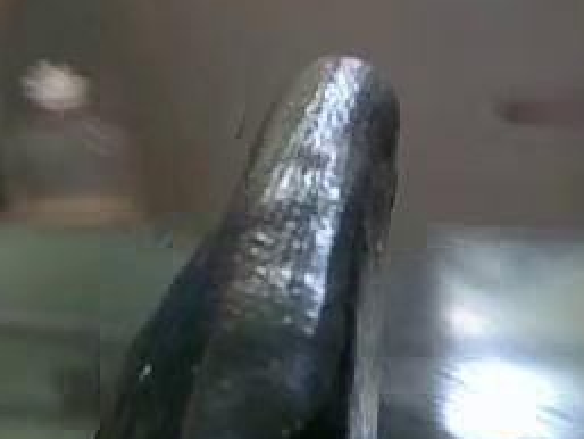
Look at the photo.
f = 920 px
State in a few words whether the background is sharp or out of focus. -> Blurry and out of focus
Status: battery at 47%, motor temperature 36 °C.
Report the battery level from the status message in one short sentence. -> The battery is at 47%.
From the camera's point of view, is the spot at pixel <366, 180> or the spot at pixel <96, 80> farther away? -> the spot at pixel <96, 80>
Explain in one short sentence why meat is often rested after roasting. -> Resting lets the meat hold on to more of its juices when it is cut.
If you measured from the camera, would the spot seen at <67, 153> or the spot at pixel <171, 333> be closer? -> the spot at pixel <171, 333>
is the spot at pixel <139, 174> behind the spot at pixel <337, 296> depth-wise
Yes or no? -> yes
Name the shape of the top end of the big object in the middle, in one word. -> Rounded
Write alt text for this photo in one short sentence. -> A dark, glossy object with a rounded tip rises in front of a blurry background.
